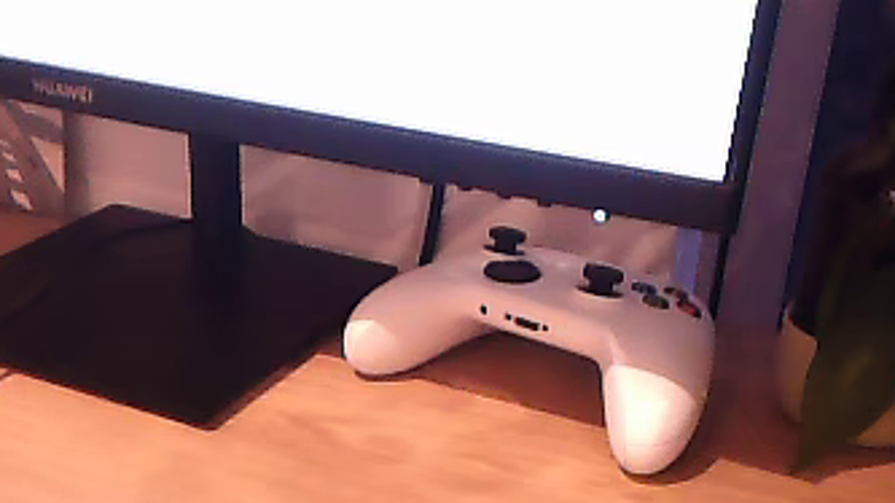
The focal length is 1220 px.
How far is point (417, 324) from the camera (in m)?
0.516
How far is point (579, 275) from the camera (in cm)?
51.7
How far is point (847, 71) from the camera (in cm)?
50.5
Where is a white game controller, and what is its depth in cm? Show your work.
Pixel: (555, 329)
Opposite edges: (387, 281), (705, 399)
Size in the image = √((705 - 387)² + (399 - 281)²) = 339 px
Real size ≈ 14.5 cm
Distance = focal length × real size / size in the image = 1220 × 14.5 / 339 = 52.2 cm
